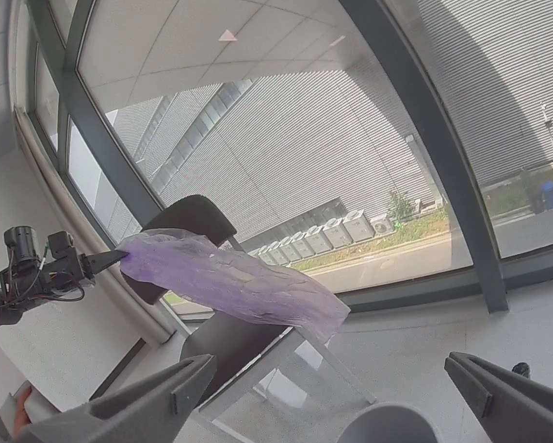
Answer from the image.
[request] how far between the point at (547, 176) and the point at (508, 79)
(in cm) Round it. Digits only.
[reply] 28
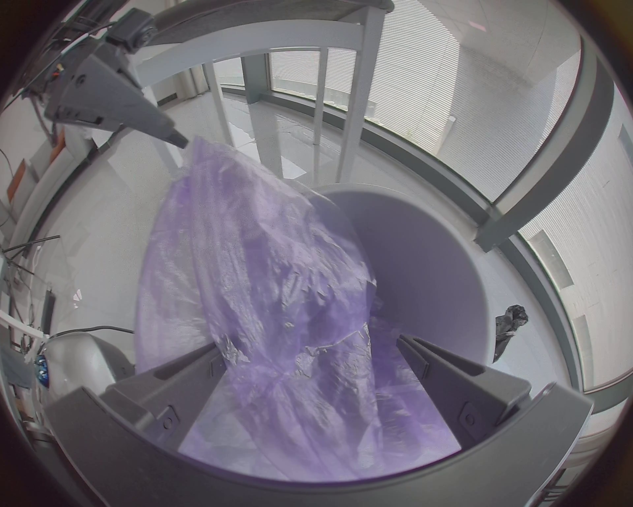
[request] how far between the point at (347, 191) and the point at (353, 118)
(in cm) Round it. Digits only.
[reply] 18
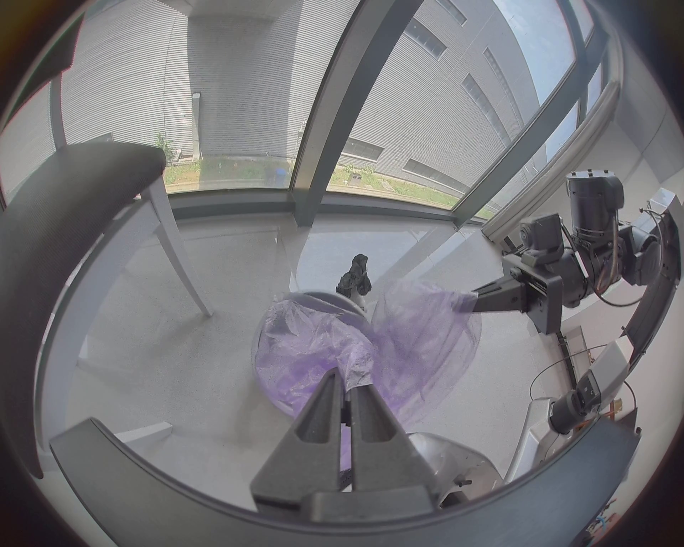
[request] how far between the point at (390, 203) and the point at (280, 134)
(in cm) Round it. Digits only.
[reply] 72
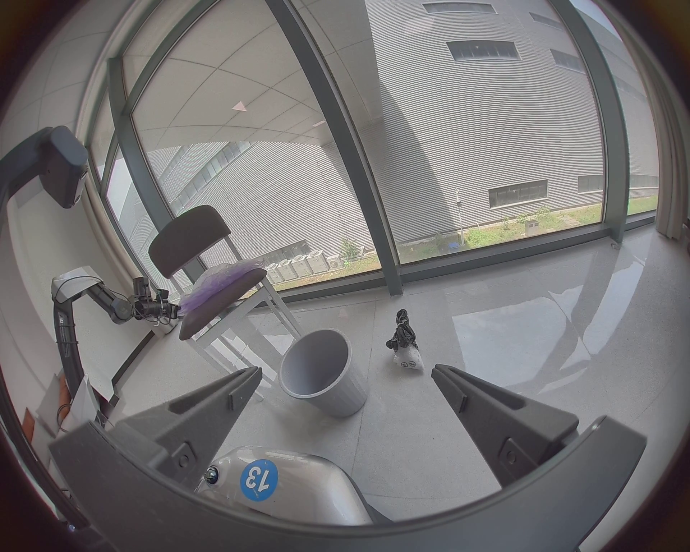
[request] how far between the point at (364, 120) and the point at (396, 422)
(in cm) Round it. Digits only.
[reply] 108
